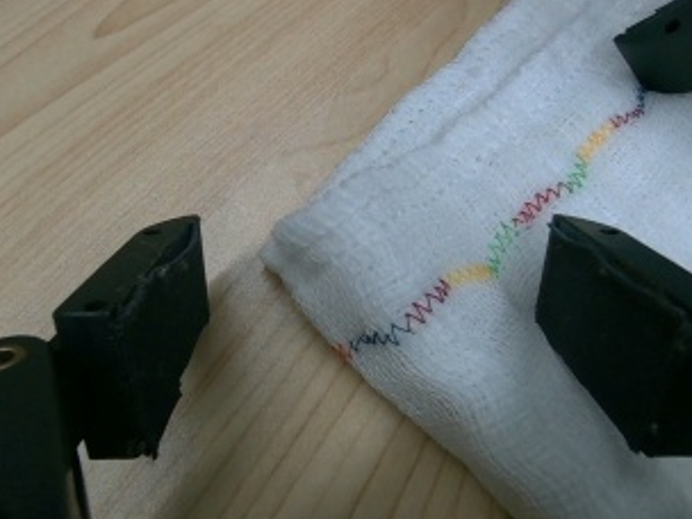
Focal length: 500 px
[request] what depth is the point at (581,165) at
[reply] around 10.4 cm
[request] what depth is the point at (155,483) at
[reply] around 9.1 cm
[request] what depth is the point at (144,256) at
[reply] around 7.7 cm
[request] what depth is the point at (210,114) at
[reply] around 12.3 cm
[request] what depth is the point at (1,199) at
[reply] around 11.1 cm
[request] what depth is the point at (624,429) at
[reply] around 7.4 cm
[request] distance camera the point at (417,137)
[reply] around 10.8 cm
